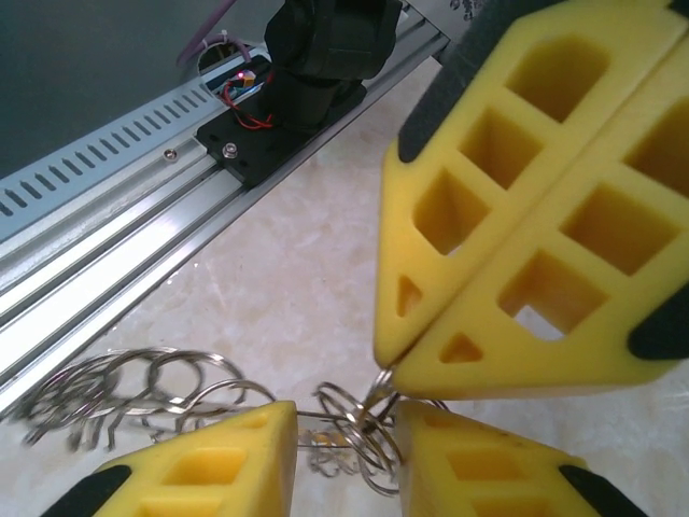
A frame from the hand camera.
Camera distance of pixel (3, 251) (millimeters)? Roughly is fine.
279
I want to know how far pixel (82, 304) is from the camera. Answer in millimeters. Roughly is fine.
284
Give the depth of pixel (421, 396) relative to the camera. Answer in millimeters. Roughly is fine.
69
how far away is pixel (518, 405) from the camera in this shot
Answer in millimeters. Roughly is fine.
383
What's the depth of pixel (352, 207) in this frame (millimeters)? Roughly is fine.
407
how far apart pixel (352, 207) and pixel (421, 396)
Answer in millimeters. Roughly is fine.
346
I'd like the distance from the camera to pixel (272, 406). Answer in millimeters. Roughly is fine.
86
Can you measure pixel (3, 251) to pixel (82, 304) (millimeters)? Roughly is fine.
61
